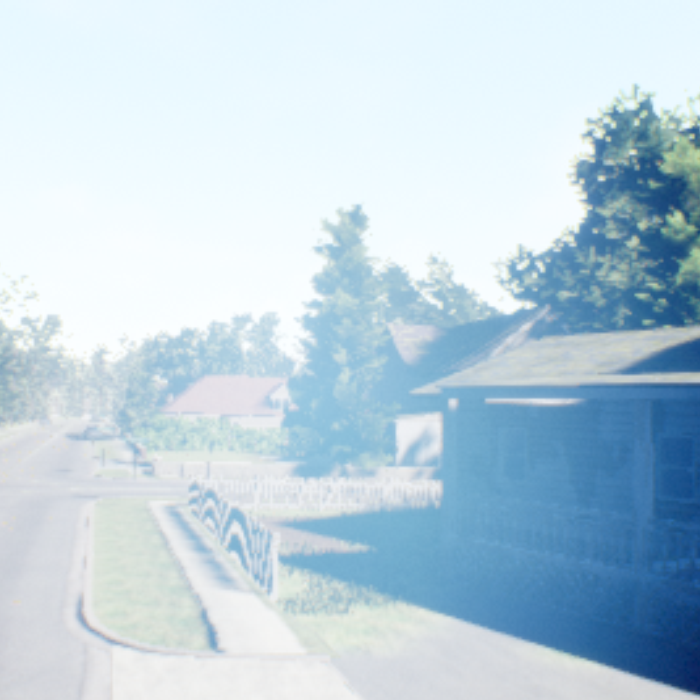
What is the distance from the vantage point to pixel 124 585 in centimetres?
1652

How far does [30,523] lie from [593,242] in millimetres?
44977

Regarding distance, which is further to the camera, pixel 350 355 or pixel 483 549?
pixel 350 355

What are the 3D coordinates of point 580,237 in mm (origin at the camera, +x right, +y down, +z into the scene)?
(16161, -8076, 61461)

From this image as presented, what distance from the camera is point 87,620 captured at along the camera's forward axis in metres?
13.7

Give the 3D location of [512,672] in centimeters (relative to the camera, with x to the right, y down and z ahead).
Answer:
(229, 469, 1266)

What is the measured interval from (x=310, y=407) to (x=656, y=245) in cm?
2048

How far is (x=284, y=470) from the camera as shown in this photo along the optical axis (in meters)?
47.5

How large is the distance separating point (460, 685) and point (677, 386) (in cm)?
669

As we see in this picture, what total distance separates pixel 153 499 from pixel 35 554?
12628 mm

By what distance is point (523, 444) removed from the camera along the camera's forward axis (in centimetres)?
2490

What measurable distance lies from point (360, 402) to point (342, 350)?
4657 mm

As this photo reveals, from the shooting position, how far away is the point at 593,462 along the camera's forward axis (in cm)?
2263

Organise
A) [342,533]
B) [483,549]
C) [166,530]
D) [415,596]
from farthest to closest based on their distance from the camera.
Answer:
[342,533] > [166,530] > [483,549] > [415,596]

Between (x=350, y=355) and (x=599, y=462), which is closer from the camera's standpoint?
(x=599, y=462)

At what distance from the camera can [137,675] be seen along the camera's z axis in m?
11.3

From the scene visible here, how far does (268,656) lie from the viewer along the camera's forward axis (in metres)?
12.3

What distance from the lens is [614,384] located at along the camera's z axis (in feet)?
53.1

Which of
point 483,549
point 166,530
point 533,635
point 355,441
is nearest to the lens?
point 533,635

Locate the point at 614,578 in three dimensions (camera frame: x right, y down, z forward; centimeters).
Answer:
(479, 421, 1617)

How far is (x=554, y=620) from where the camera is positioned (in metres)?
16.2

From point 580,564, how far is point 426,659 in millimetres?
4793

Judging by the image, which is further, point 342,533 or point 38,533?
point 342,533
